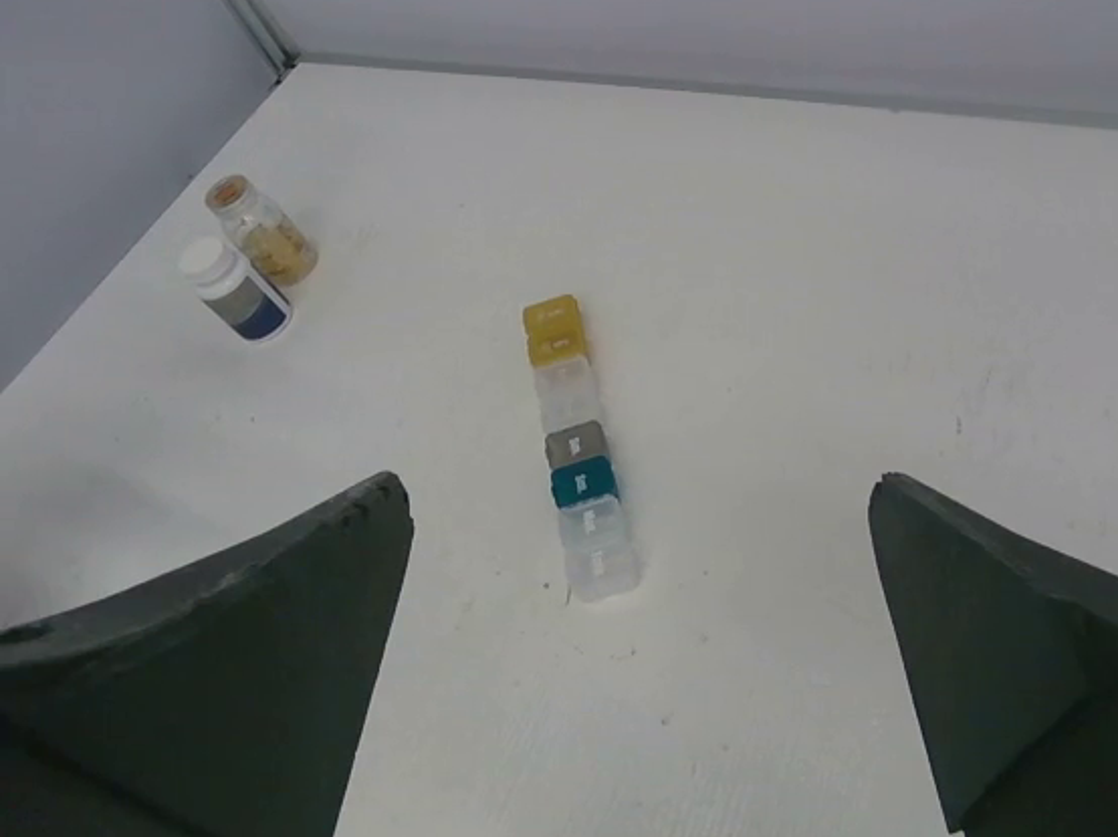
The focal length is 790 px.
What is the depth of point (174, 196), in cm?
90.4
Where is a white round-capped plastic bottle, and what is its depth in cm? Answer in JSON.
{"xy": [231, 287], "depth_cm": 62.8}
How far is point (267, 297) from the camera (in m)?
0.66
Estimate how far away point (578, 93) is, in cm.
75.9
